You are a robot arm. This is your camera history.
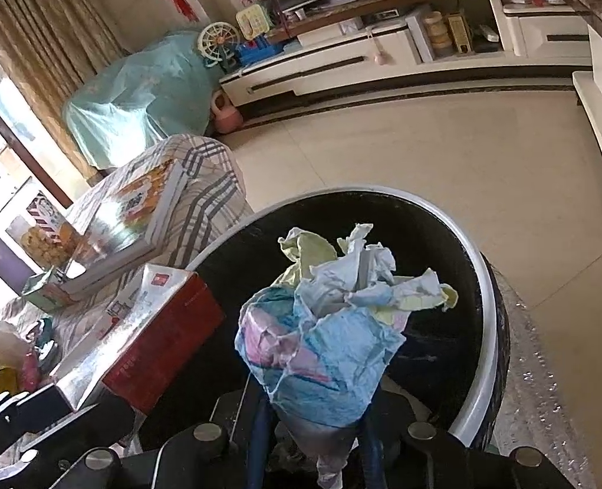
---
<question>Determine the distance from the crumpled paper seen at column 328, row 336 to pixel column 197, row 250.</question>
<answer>approx. 26.7 cm</answer>
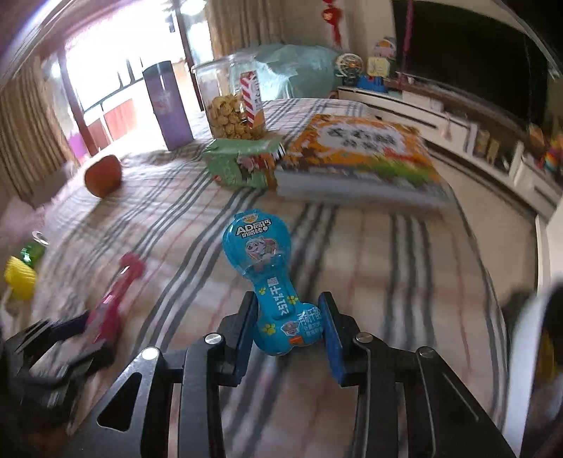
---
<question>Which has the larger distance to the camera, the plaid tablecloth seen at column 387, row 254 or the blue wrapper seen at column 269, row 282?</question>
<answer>the plaid tablecloth</answer>
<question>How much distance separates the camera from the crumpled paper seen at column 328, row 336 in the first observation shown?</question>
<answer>approx. 8.2 cm</answer>
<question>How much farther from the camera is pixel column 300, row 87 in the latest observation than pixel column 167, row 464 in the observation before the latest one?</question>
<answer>128.8 cm</answer>
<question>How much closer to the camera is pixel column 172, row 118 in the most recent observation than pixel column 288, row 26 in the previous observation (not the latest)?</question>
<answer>118.0 cm</answer>
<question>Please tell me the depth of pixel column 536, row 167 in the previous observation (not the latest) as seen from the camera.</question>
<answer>approx. 83.5 cm</answer>
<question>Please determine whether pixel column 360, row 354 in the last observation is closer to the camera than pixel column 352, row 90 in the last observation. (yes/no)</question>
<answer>yes</answer>
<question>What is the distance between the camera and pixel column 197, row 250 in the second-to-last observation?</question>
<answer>approx. 32.8 cm</answer>
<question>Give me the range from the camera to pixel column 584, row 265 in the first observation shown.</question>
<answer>approx. 58.4 cm</answer>
